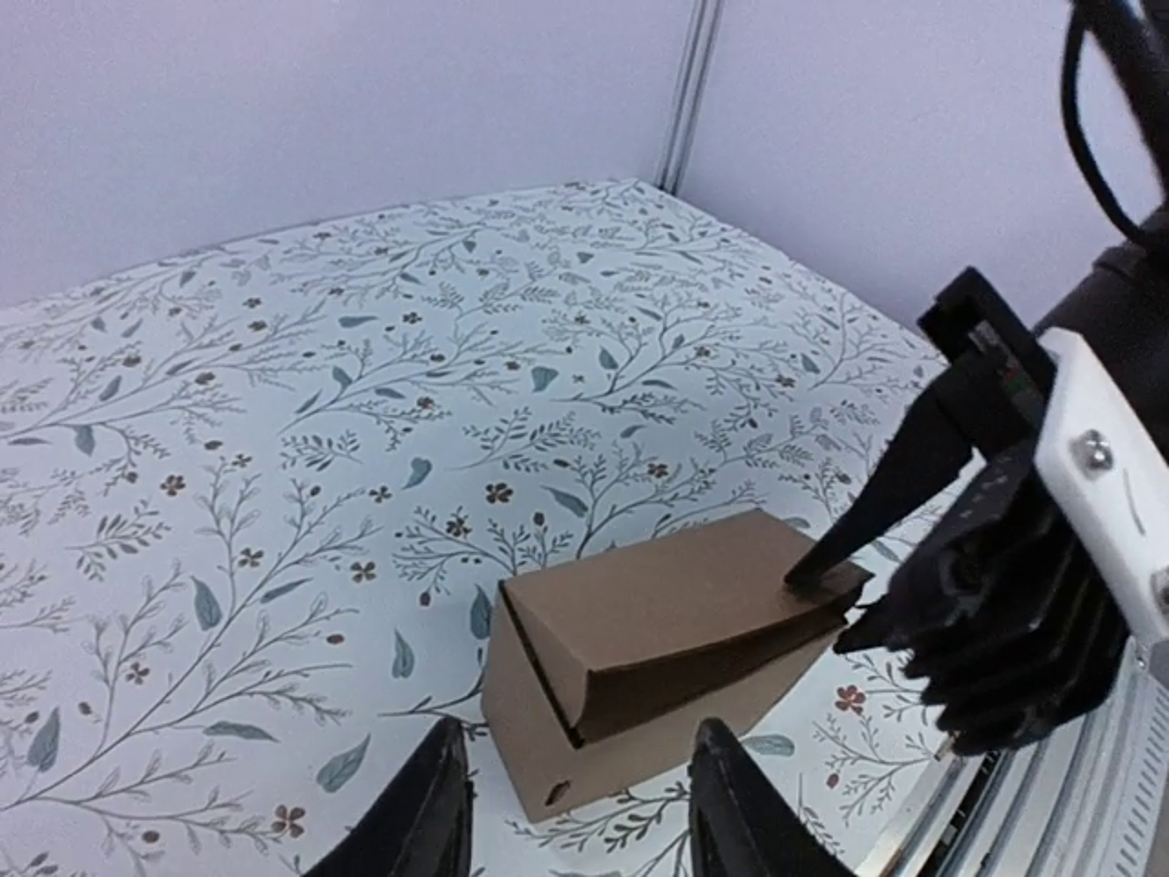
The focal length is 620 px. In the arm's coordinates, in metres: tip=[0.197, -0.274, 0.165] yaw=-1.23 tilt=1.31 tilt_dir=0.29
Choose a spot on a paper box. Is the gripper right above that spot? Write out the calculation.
Paper box: at (674, 622)
Where the gripper would land: below the image
Offset right in the image ≈ 0.036 m
Offset up in the image ≈ 0.060 m
Image right, in the arm's axes = (cos(yaw), sin(yaw)) = (cos(-1.23), sin(-1.23)) = (0.334, -0.942)
Image up, in the arm's axes = (-sin(yaw), cos(yaw)) = (0.942, 0.334)
Move = offset right · image right + offset up · image up = 0.036 · (0.334, -0.942) + 0.060 · (0.942, 0.334) = (0.069, -0.014) m
Goal = tip + move = (0.197, -0.274) + (0.069, -0.014) = (0.266, -0.288) m
Length of the move = √(0.069² + (-0.014)²) = 0.070 m
Lined up (within 0.02 m)? 0.070 ≥ 0.02, so no
